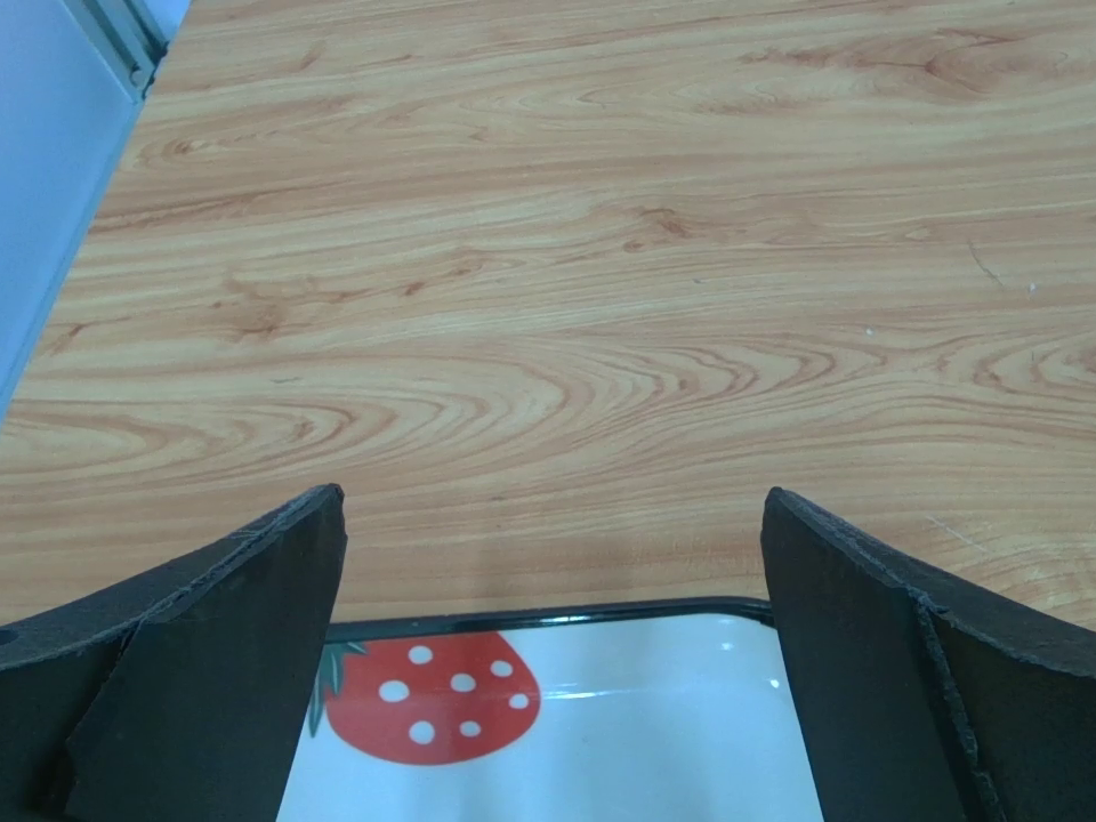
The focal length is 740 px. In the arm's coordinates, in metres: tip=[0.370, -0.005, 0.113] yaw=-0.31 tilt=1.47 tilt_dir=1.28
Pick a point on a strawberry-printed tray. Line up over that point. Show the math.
Strawberry-printed tray: at (593, 717)
Spot straight below the gripper: (595, 647)
Gap right in the image ≈ -0.001 m
Gap up in the image ≈ -0.018 m
Image right, in the arm's axes = (cos(yaw), sin(yaw)) = (cos(-0.31), sin(-0.31)) = (0.952, -0.305)
Image up, in the arm's axes = (-sin(yaw), cos(yaw)) = (0.305, 0.952)
Move = gap right × image right + gap up × image up = -0.001 × (0.952, -0.305) + (-0.018) × (0.305, 0.952) = (-0.006, -0.017) m
Goal = tip + move = (0.370, -0.005) + (-0.006, -0.017) = (0.364, -0.022) m
Distance to move = √((-0.006)² + (-0.017)²) = 0.018 m
Lined up before moving (within 0.02 m)? 0.018 < 0.02, so yes
